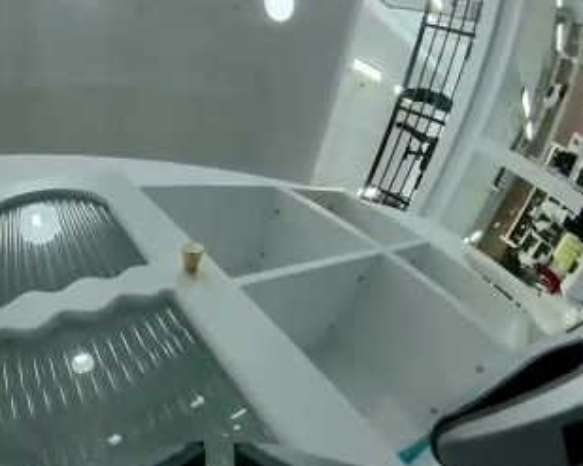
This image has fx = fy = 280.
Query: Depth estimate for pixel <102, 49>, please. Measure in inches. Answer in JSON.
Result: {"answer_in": 132.3}
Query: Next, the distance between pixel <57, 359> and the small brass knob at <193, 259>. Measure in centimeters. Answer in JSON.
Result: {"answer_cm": 14.2}
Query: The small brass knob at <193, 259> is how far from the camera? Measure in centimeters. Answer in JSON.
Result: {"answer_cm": 24.6}
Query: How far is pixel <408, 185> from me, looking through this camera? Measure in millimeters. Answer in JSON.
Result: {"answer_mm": 5333}
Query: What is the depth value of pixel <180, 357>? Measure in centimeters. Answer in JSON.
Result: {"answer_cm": 18.0}
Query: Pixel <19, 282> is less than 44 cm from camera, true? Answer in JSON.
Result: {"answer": true}
